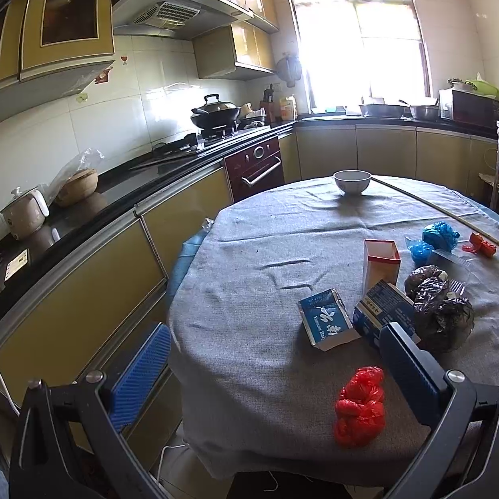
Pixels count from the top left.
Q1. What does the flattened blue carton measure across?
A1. roughly 0.056 m

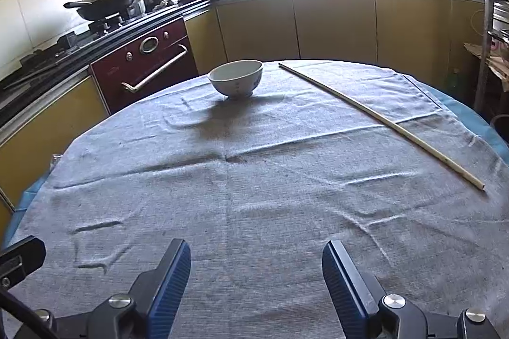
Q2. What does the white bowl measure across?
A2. roughly 0.100 m

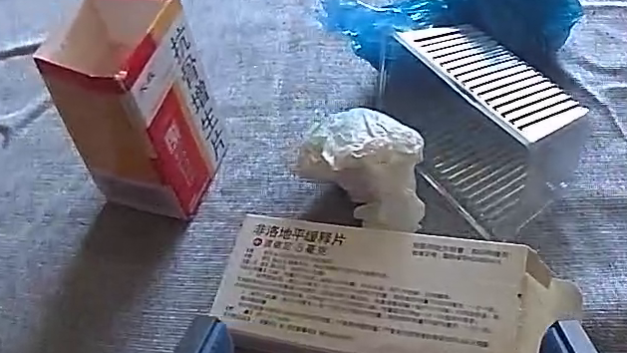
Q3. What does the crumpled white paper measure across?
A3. roughly 0.043 m

